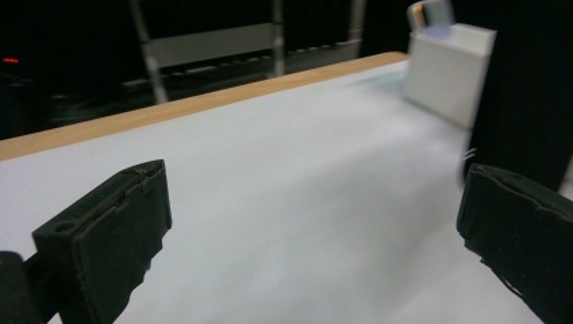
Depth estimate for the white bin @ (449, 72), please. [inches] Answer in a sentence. The white bin @ (449, 72) has a depth from the camera of 14.5 inches.
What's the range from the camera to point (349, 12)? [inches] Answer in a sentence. Point (349, 12) appears at a camera distance of 98.0 inches.
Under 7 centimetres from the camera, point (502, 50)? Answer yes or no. No.
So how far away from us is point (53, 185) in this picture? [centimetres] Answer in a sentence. Point (53, 185) sits 29.9 centimetres from the camera.
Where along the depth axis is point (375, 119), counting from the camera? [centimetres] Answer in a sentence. The estimated depth of point (375, 119) from the camera is 40.1 centimetres.
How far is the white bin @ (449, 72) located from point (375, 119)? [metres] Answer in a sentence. The real-world distance between the white bin @ (449, 72) and point (375, 119) is approximately 0.106 metres.
